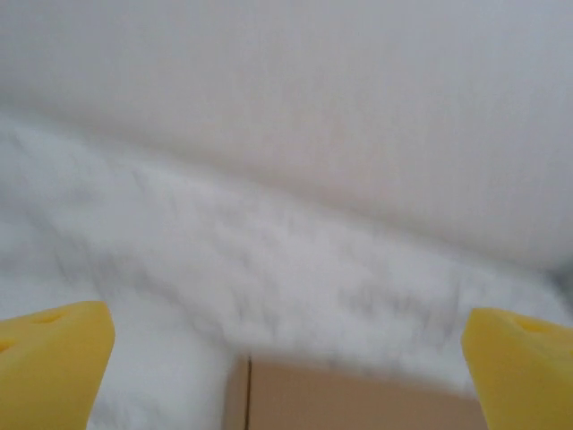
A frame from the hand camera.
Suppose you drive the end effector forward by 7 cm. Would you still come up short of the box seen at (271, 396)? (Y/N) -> Y
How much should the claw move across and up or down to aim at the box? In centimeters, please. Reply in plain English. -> That's 1.5 cm left and 20.7 cm down.
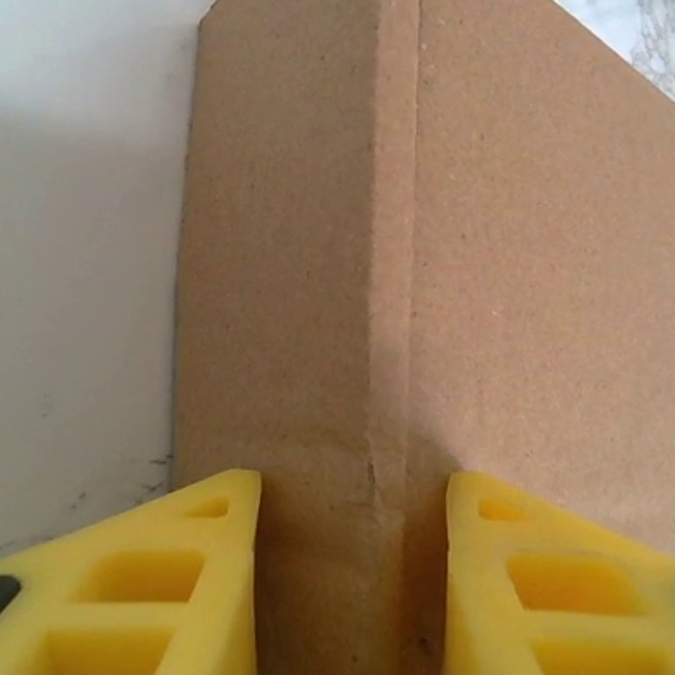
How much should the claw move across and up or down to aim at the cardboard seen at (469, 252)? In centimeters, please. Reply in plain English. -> That's 1.6 cm right and 3.1 cm up.
